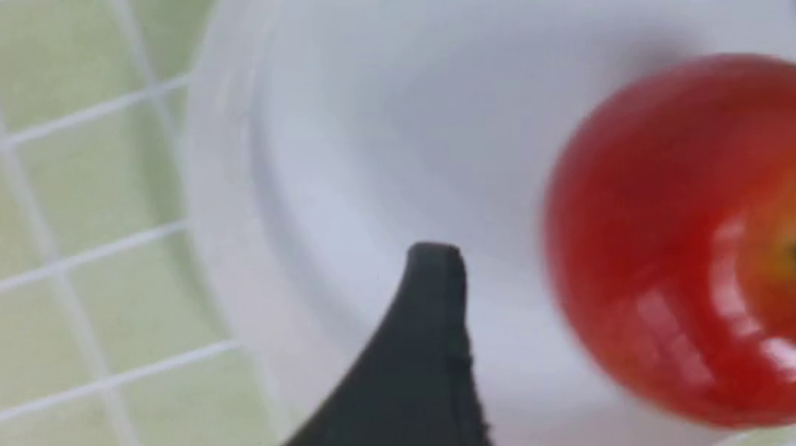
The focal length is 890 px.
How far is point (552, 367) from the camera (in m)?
0.260
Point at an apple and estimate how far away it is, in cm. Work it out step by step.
Position in the image: (708, 225)
Endpoints: (709, 56), (709, 423)
Size in the image = 423 - 56 = 367 px
Real size ~ 7.7 cm
Depth = focal length * real size / size in the image = 890 * 7.7 / 367 = 18.7 cm
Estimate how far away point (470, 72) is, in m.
0.244
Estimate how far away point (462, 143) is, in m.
0.249
